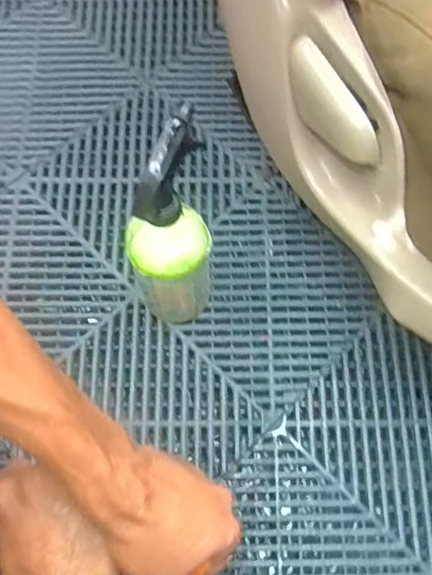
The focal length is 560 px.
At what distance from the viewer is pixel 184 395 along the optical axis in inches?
21.95

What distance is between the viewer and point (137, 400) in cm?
55.8

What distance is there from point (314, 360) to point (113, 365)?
206 millimetres

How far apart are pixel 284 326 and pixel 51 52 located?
1.521 ft

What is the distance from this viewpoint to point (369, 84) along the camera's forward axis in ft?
1.50

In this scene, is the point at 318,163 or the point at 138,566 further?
the point at 318,163

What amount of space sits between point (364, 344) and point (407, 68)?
26.9 centimetres

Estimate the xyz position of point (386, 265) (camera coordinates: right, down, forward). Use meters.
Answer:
(0.148, -0.018, 0.488)

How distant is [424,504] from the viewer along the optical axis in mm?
516

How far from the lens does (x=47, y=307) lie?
0.59 m

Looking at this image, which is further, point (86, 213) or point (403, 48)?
point (86, 213)

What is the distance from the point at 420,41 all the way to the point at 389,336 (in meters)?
0.28

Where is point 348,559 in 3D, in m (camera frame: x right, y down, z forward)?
(0.121, 0.248, 0.494)

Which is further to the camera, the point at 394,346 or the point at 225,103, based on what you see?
the point at 225,103

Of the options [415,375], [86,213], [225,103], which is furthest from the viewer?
[225,103]

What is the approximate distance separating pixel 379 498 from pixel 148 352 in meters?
0.27

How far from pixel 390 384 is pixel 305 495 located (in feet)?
0.47

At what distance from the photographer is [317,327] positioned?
584mm

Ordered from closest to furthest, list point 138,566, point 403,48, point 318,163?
point 138,566 → point 403,48 → point 318,163

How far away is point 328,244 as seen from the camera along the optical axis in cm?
62.6

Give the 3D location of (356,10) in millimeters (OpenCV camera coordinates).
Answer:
(114, -225, 475)

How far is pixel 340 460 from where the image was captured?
20.85 inches

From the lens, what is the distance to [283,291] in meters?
0.60
